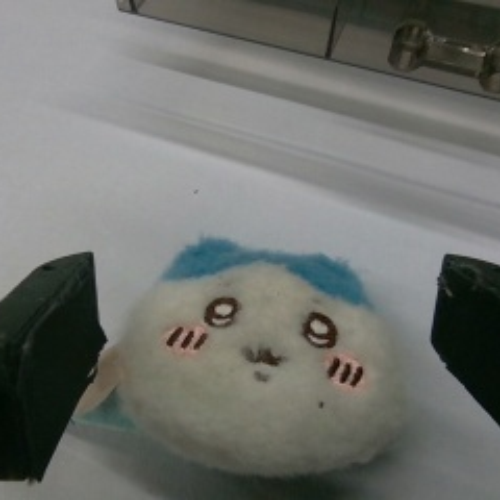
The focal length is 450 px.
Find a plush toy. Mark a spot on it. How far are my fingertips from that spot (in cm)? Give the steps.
Where the fingertips would meet: pixel (262, 276), depth ≈ 11.2 cm
Plush toy: pixel (251, 365), depth ≈ 9.0 cm
Ahead = object depth - fingertip depth = 9.0 - 11.2 = -2.2 cm
Right of the fingertips ≈ -0.4 cm
Down from the fingertips ≈ 1.7 cm
Straight-line distance = √(ahead² + right² + down²) = √((-2.2)² + (-0.4)² + 1.7²) = 2.8 cm
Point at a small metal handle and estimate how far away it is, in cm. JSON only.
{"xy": [492, 63], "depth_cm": 12.4}
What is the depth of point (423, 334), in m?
0.13
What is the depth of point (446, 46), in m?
0.13
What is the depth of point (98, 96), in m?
0.19
